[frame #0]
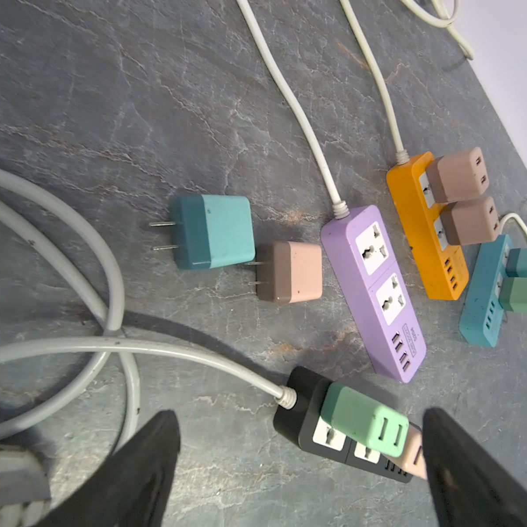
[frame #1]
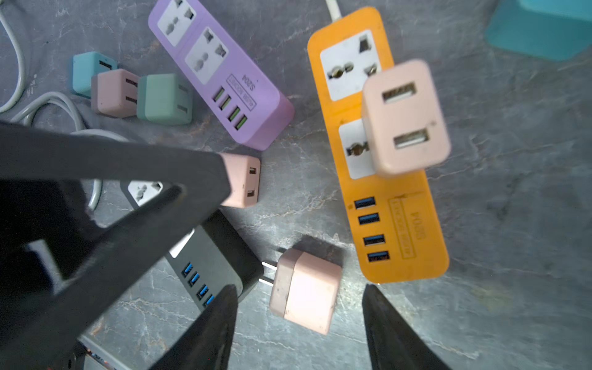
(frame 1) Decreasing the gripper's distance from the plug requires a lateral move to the right.
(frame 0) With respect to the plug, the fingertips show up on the left side of the frame.
